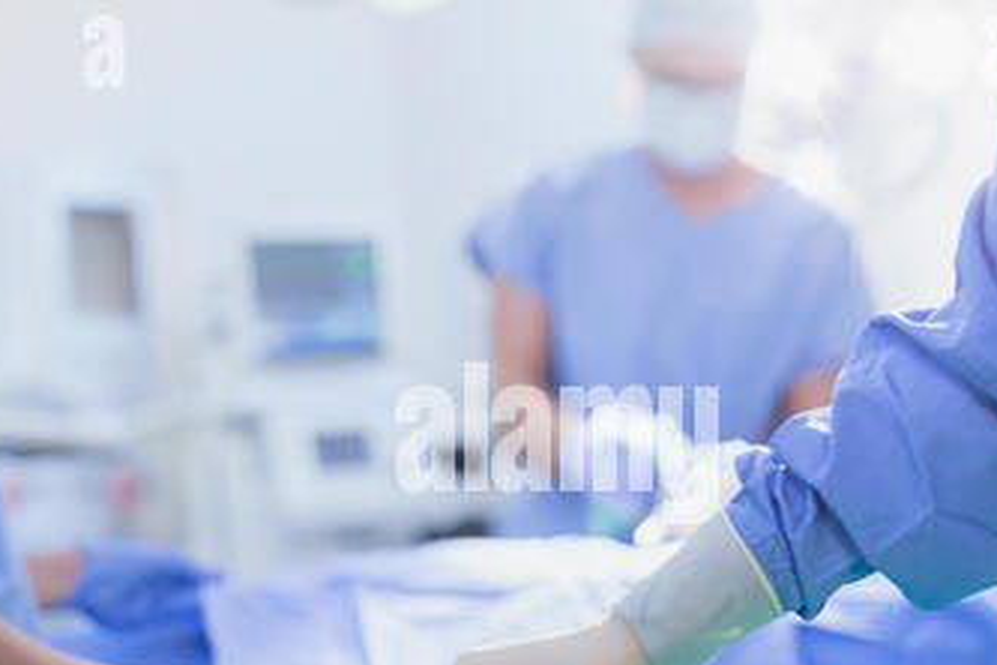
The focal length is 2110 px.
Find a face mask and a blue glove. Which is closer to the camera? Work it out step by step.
Face mask: pixel (690, 127), depth ≈ 308.1 cm
Blue glove: pixel (139, 585), depth ≈ 243.3 cm
Depths: 243.3 < 308.1
Answer: blue glove
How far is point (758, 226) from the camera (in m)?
3.108
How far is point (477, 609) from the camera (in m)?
2.312
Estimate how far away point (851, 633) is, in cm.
217.5
